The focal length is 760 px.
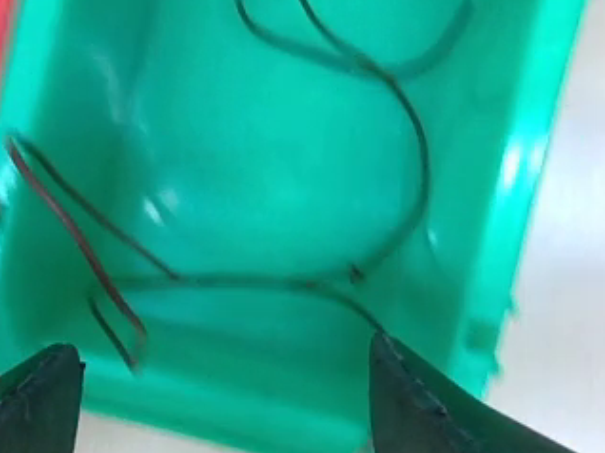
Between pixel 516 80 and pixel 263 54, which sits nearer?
pixel 516 80

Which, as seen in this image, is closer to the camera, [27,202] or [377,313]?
[27,202]

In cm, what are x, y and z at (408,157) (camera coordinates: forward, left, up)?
(24.3, -3.3, 2.2)

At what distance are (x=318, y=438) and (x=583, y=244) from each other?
107 mm

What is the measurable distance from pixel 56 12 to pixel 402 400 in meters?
0.113

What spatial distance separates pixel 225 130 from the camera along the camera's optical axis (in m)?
0.243

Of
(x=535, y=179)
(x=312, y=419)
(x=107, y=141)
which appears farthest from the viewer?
(x=107, y=141)

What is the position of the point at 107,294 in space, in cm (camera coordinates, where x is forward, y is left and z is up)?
(22.5, 5.9, -2.1)

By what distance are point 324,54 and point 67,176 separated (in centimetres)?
9.3

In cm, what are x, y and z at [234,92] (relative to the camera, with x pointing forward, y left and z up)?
(24.2, 2.2, 4.3)

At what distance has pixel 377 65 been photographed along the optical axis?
0.242 m

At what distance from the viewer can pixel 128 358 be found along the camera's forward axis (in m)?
0.205

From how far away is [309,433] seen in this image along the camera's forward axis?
20.5 cm

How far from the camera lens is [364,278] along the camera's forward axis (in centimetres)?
24.3

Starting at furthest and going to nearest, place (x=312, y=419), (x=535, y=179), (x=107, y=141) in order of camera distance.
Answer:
(x=107, y=141) > (x=312, y=419) > (x=535, y=179)

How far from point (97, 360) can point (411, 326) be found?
0.283 ft

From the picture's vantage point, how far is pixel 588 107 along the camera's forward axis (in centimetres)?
24.4

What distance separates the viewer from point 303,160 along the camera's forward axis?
24.3 cm

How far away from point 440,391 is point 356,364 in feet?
0.434

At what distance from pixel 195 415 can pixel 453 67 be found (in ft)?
0.438

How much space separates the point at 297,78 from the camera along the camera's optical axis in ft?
0.795

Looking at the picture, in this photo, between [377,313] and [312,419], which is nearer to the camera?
[312,419]

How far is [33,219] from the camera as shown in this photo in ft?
0.581
